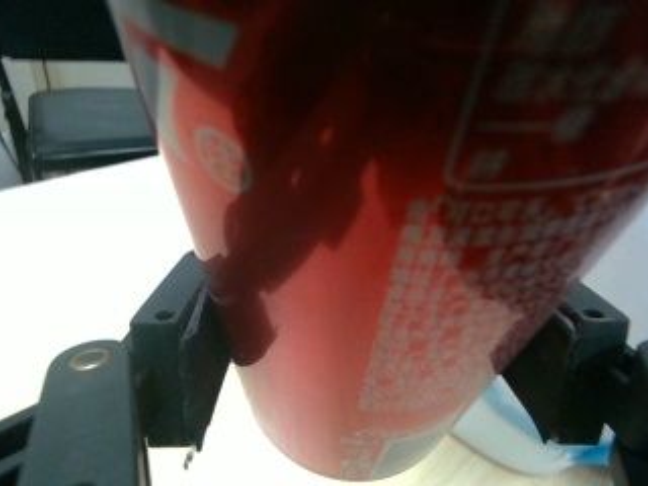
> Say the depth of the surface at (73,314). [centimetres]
32.1
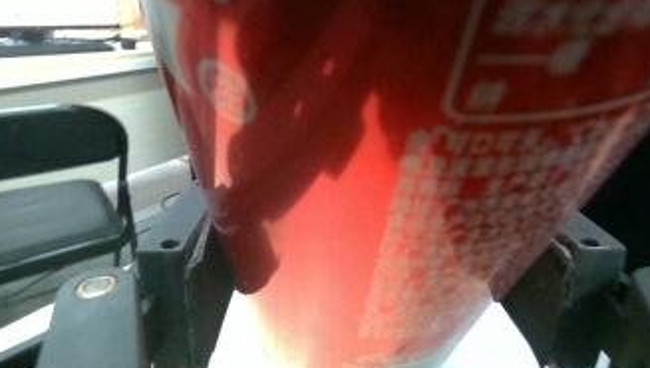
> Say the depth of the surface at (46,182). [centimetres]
149.7
